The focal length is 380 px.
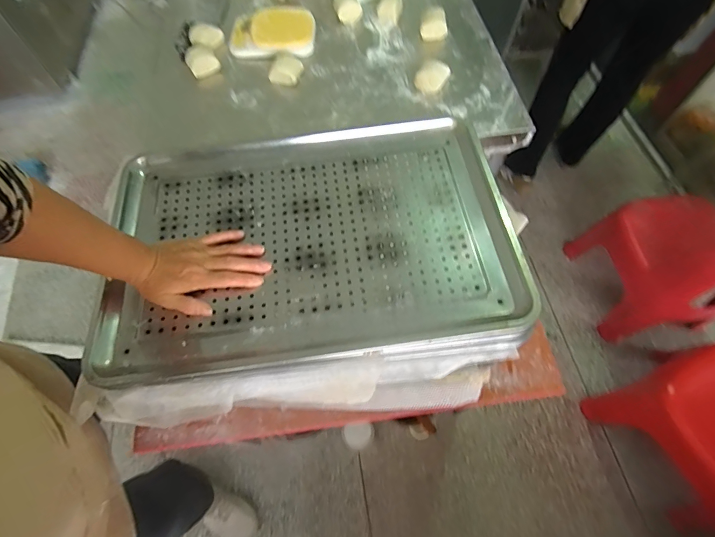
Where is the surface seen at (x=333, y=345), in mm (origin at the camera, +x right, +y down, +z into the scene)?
(-31, 97, 486)

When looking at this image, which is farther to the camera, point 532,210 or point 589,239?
point 532,210

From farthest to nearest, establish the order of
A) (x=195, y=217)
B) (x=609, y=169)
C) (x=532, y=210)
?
(x=609, y=169)
(x=532, y=210)
(x=195, y=217)

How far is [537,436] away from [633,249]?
26.20 inches

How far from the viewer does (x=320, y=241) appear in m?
0.574

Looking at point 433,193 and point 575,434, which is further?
point 575,434

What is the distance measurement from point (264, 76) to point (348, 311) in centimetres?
64.5

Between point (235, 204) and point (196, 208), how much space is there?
63 millimetres

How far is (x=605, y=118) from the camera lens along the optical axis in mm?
1495

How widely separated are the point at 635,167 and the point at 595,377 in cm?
105.4

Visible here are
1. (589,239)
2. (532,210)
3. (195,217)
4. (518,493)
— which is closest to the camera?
(195,217)

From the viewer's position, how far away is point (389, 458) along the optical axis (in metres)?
1.192

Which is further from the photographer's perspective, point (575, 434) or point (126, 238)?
point (575, 434)

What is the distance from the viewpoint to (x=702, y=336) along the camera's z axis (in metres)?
1.296

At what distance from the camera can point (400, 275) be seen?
1.781 ft

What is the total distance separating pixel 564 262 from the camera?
1476 millimetres

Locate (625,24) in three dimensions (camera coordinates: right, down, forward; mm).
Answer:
(827, -751, 1180)

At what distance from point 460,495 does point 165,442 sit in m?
0.901

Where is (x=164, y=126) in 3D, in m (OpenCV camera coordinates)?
(-0.917, -0.671, 1.819)

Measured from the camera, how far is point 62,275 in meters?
1.484

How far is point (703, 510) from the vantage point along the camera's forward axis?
1.008 meters

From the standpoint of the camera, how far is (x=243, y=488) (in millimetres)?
1162

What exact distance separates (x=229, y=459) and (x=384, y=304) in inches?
37.96
